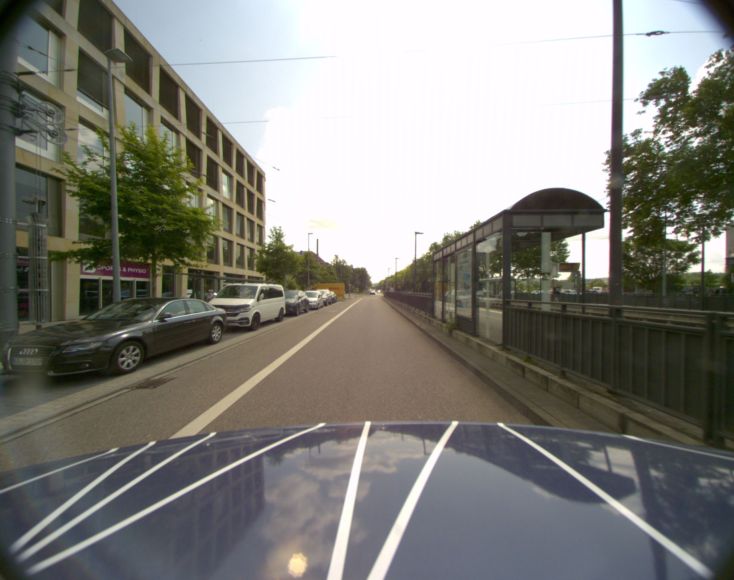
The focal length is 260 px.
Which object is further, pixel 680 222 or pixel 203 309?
pixel 680 222

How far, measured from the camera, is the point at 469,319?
20.9ft

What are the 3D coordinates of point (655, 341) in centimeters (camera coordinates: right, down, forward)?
(639, 109, 575)

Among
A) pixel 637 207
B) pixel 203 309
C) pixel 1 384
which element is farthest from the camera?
pixel 637 207

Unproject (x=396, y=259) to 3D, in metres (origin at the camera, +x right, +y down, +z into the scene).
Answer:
(3.01, -3.61, 27.82)

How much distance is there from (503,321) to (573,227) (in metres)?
2.09

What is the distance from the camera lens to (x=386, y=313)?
1714 centimetres

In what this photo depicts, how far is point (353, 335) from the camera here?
9509mm

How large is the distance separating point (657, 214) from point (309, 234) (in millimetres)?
32530

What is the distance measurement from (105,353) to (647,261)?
53691 millimetres

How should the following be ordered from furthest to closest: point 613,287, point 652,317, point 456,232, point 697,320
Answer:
1. point 456,232
2. point 652,317
3. point 697,320
4. point 613,287

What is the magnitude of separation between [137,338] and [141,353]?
33 centimetres

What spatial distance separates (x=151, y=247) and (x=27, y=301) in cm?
420

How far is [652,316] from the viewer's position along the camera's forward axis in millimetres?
12101

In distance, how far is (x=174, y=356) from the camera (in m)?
6.83

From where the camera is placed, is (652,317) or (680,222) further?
(680,222)

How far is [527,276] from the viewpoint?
147 feet

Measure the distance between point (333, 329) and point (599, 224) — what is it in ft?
30.0

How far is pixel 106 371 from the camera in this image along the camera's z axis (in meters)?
4.62

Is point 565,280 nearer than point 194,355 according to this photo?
No

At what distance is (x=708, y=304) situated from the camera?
1334 cm

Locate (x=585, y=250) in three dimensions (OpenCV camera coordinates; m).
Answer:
(3.91, -0.77, 4.64)

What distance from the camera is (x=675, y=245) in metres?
33.1
